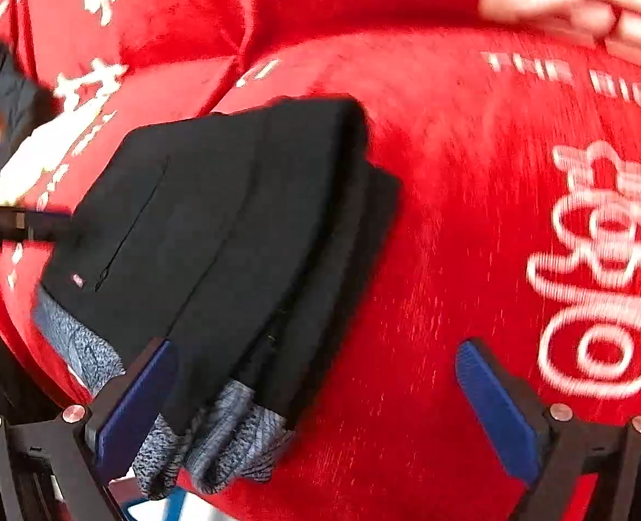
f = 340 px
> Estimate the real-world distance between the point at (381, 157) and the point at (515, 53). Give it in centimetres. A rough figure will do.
Best guess: 22 centimeters.
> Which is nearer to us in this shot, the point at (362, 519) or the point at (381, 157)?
The nearer one is the point at (362, 519).
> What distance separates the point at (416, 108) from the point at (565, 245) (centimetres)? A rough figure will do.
Best guess: 16 centimeters.
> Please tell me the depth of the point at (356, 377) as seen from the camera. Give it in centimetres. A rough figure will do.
Maybe 16 centimeters.
